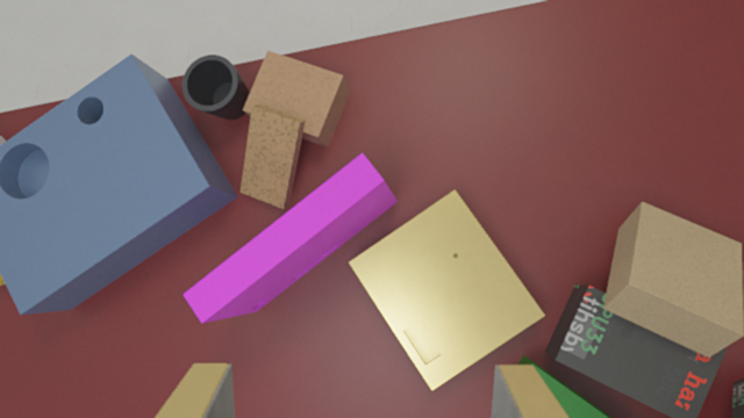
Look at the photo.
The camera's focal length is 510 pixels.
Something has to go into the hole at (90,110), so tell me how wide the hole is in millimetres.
26 mm
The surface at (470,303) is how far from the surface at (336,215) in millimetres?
142 mm
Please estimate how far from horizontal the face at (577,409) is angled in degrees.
0°
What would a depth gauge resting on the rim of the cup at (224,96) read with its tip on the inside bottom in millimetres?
41 mm
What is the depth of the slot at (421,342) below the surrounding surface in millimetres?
7 mm
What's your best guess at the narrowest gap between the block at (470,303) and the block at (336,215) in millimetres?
20 mm
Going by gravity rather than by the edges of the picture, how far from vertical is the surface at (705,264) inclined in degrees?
54°
